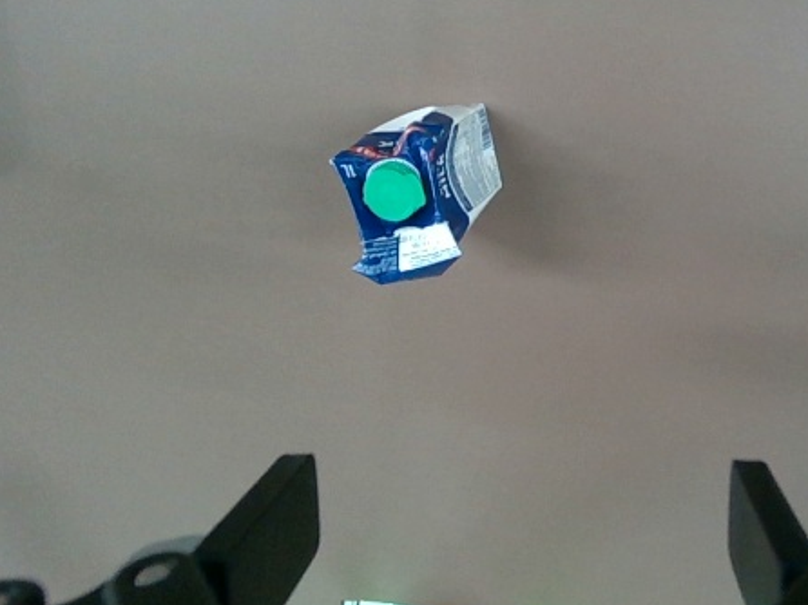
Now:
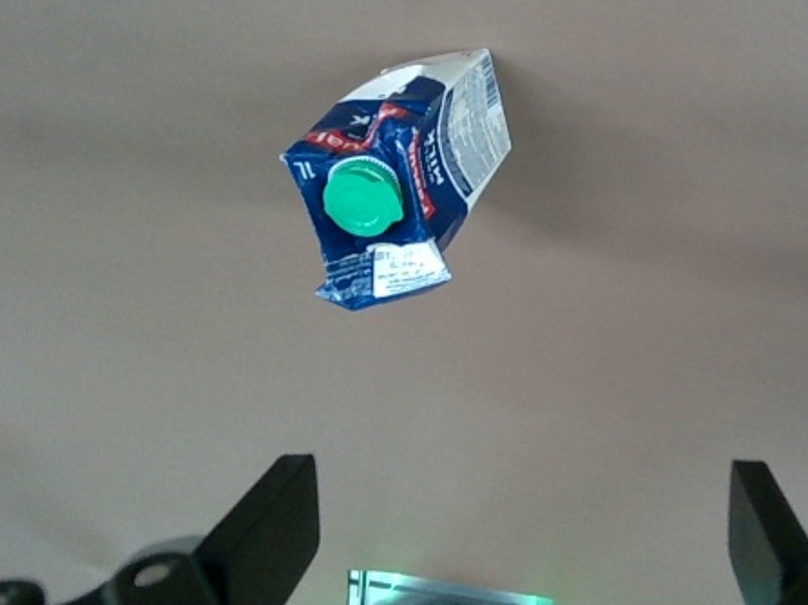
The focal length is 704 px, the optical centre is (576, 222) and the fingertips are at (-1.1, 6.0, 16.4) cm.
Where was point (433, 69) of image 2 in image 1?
[443, 109]
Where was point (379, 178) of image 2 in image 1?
[408, 172]
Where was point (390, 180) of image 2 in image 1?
[416, 175]
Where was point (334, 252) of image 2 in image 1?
[369, 234]
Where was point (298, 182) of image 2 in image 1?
[343, 179]
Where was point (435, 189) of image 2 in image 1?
[444, 200]
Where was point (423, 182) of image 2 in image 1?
[437, 187]
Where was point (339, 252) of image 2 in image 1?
[373, 234]
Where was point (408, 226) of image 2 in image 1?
[429, 211]
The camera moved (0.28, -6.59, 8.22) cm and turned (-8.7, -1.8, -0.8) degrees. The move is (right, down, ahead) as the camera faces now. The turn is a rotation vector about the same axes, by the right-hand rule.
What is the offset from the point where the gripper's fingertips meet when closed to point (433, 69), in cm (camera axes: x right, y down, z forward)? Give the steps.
Same point in image 1: (443, 109)
Lens distortion: small
Corrected for the turn = (443, 109) rotated by (8.7, 1.8, 0.8) degrees = (464, -5)
Shift in y = -5 - 69 = -74 px
Pixels from centre = -5 - 222 = -227 px
Depth = (focal length * move down - pixels from centre * move ahead) / shift = (704 * (-6.59) - (-227) * 8.22) / (-74) = (-4639.36 - (-1865.94)) / (-74) = -2773.42 / (-74) = 37.5 cm
Right of the camera = (x - centre x) * depth / focal length = (433 - 576) * 37.5 / 704 = -7.6 cm
Down from the camera = (y - centre y) * depth / focal length = (69 - 222) * 37.5 / 704 = -8.1 cm
Offset = (right, down, depth) - fingertips = (-7.6, -8.1, 37.5) - (-1.1, 6.0, 16.4) = (-6.5, -14.1, 21.1) cm
Would the fingertips close on that exact spot? no
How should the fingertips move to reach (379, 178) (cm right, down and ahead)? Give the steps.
Same point in image 1: (408, 172)
Lens distortion: small
Corrected for the turn = (408, 172) rotated by (8.7, 1.8, 0.8) degrees = (429, 61)
Shift in y = 61 - 178 = -117 px
Pixels from centre = 61 - 222 = -161 px
Depth = (focal length * move down - pixels from centre * move ahead) / shift = (704 * (-6.59) - (-161) * 8.22) / (-117) = (-4639.36 - (-1323.42)) / (-117) = -3315.94 / (-117) = 28.3 cm
Right of the camera = (x - centre x) * depth / focal length = (379 - 576) * 28.3 / 704 = -7.9 cm
Down from the camera = (y - centre y) * depth / focal length = (178 - 222) * 28.3 / 704 = -1.8 cm
Offset = (right, down, depth) - fingertips = (-7.9, -1.8, 28.3) - (-1.1, 6.0, 16.4) = (-6.8, -7.8, 11.9) cm
Would the fingertips close on that exact spot? no
